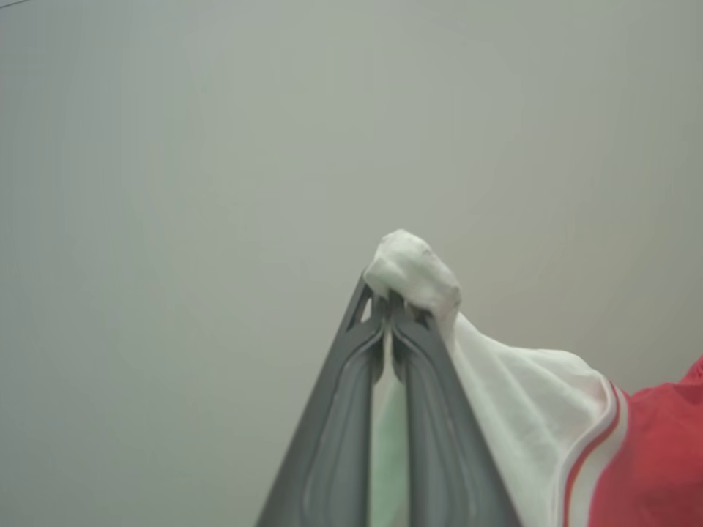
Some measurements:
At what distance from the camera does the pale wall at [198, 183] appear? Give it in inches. about 18.7 inches
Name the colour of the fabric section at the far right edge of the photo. Red
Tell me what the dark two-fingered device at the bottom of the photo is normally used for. It is normally used for gripping and picking up objects.
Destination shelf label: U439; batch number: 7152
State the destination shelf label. The destination shelf label is U439.
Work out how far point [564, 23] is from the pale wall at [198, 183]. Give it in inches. about 21.7 inches
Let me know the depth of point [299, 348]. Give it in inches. about 19.4 inches
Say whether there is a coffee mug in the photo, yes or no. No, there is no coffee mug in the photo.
